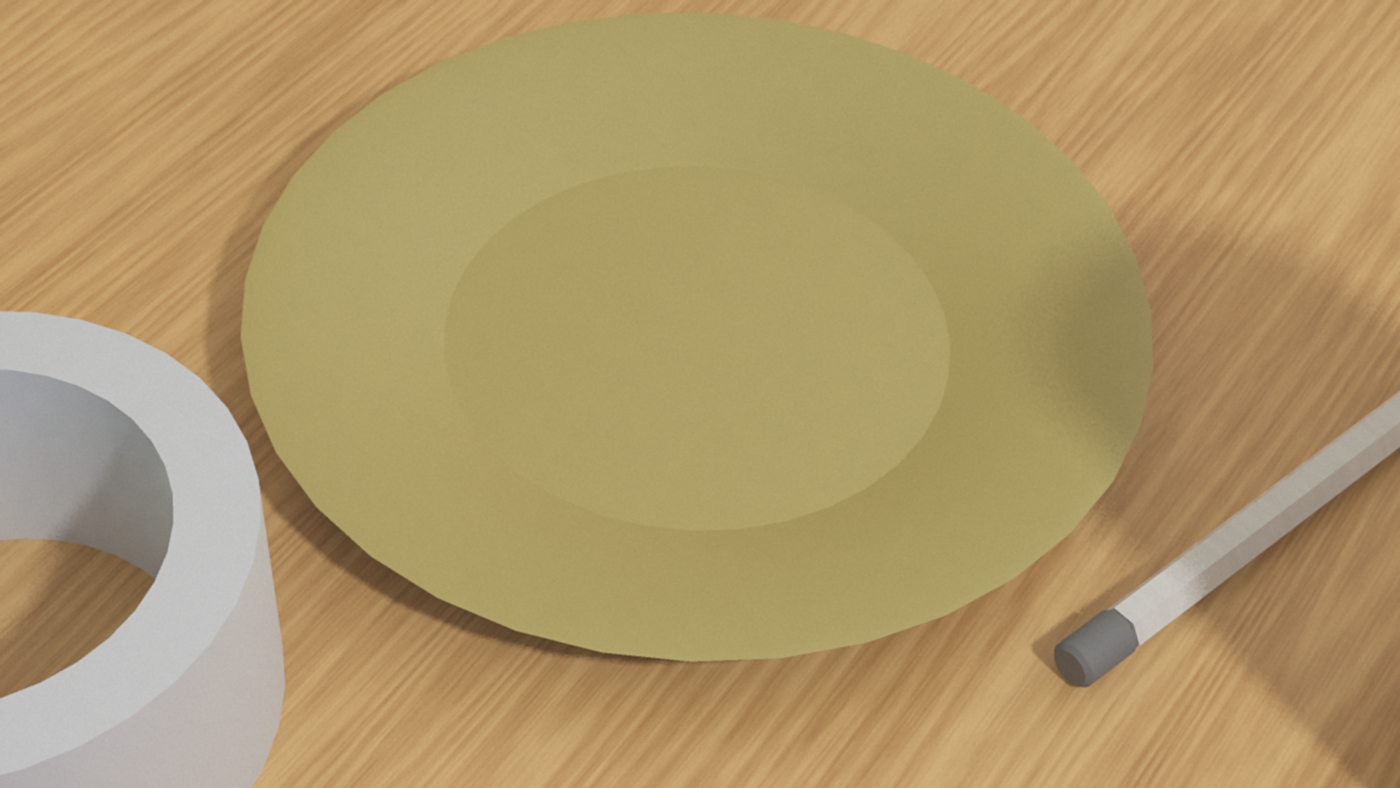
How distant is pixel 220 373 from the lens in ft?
1.69

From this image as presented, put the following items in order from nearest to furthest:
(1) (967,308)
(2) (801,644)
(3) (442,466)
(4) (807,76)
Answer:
(2) (801,644) < (3) (442,466) < (1) (967,308) < (4) (807,76)

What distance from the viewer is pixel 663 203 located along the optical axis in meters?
0.55

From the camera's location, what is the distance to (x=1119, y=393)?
0.50 metres

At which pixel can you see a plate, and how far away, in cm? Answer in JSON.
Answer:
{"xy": [697, 336], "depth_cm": 52.1}

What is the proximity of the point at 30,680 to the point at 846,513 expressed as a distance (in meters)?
0.16

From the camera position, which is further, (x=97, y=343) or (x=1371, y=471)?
(x=1371, y=471)

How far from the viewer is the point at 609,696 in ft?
1.52

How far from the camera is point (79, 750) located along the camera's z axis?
39.4cm

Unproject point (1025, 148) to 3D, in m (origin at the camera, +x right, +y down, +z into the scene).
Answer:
(0.072, -0.054, 0.549)

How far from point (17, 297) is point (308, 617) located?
0.11m

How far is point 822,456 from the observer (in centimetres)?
50.0

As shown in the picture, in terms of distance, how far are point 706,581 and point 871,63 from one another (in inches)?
6.06

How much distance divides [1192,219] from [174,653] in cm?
26.1

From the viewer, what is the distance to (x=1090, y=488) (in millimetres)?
481

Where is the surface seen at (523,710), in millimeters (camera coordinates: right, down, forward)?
(-33, 59, 460)

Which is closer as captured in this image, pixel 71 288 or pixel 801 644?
pixel 801 644

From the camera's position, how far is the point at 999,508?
1.576ft
